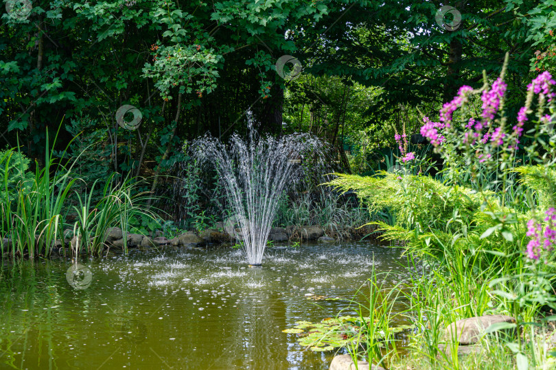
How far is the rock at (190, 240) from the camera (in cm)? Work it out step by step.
Opposite edges: (178, 239), (203, 239)
Actual size ≈ 32.6 cm
Size in the image = 203 − 178 = 25 px
Focal length ≈ 470 px
Depth = focal length × actual size / size in the image = 470 × 32.6 / 25 = 612.9 cm
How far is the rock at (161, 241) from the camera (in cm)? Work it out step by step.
Opposite edges: (153, 241), (168, 241)
Actual size ≈ 20.6 cm
Size in the image = 168 − 153 = 15 px
Depth = focal length × actual size / size in the image = 470 × 20.6 / 15 = 645.5 cm
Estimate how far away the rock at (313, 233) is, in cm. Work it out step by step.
Opposite edges: (300, 233), (324, 232)
Actual size ≈ 34.1 cm
Size in the image = √((324 − 300)² + (233 − 232)²) = 24 px
Depth = focal length × actual size / size in the image = 470 × 34.1 / 24 = 667.8 cm
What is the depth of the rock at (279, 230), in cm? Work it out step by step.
Opposite edges: (270, 230), (285, 229)
Actual size ≈ 22.5 cm
Size in the image = √((285 − 270)² + (230 − 229)²) = 15 px
Depth = focal length × actual size / size in the image = 470 × 22.5 / 15 = 705.0 cm
